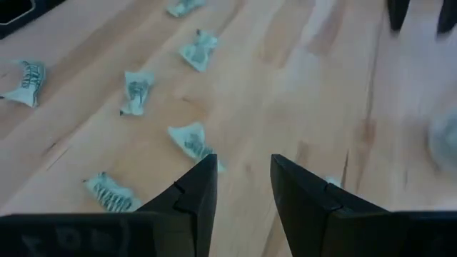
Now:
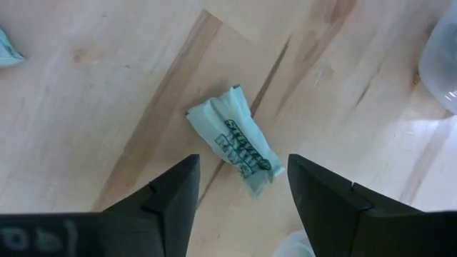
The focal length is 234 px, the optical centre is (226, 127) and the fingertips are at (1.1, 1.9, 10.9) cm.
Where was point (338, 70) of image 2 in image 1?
[380, 165]
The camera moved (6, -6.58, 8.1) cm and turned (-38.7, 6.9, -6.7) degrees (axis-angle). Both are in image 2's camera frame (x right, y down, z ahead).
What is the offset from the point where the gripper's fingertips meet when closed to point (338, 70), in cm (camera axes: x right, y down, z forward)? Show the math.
Match in image 1: (380, 165)
Lens distortion: small
Without the rotation = (380, 165) rotated by (38.7, -6.9, 6.7) degrees = (359, 17)
Shift in y = 17 - 70 = -53 px
Pixels from centre = 17 - 127 = -110 px
Depth = (focal length * move down - pixels from centre * move ahead) / shift = (234 * (-6.58) - (-110) * 8.1) / (-53) = (-1539.72 - (-891)) / (-53) = -648.72 / (-53) = 12.2 cm
Right of the camera = (x - centre x) * depth / focal length = (338 - 226) * 12.2 / 234 = 5.8 cm
Down from the camera = (y - centre y) * depth / focal length = (70 - 127) * 12.2 / 234 = -3.0 cm
From the fingertips = (right, down, depth) - fingertips = (5.8, -3.0, 12.2) - (1.1, 1.9, 10.9) = (4.7, -4.9, 1.3) cm
Would the fingertips close on that exact spot? no
